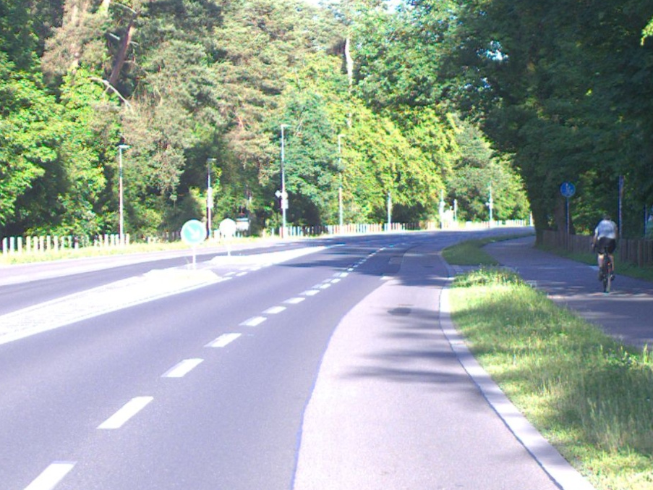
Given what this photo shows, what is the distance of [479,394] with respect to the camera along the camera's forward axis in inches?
853

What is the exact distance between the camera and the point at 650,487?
1389 centimetres

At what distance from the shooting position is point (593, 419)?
18561mm

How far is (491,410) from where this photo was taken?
19609 millimetres

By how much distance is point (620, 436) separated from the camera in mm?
16889

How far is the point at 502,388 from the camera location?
2241 centimetres

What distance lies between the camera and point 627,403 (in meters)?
19.5

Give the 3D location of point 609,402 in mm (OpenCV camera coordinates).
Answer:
(2232, 1236, 19532)

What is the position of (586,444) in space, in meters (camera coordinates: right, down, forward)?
(1.75, 1.33, 16.70)

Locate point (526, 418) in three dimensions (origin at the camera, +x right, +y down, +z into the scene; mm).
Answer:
(1533, 1320, 19016)

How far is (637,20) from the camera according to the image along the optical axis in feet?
183

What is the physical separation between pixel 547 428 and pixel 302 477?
4242 mm

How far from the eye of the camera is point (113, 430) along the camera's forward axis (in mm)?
17322
